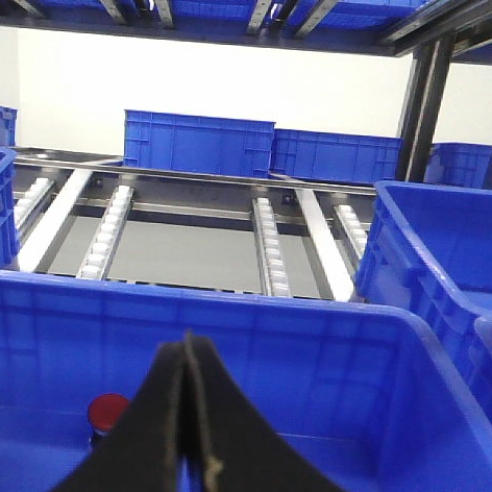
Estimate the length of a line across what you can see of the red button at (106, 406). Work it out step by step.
True size ~ 3.5 cm
Edge pixels: (92, 427), (116, 394)
Size in pixels = sqrt((116 - 92)**2 + (427 - 394)**2) = 41 px
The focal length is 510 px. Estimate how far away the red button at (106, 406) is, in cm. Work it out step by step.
Distance from the camera = focal length * true size / size in pixels = 510 * 3.5 / 41 = 43.5 cm
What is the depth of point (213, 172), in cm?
148.8
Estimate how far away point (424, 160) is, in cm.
182.9
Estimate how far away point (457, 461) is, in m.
0.359
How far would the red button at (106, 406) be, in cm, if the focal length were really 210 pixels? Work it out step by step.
Distance from the camera = focal length * true size / size in pixels = 210 * 3.5 / 41 = 17.9 cm
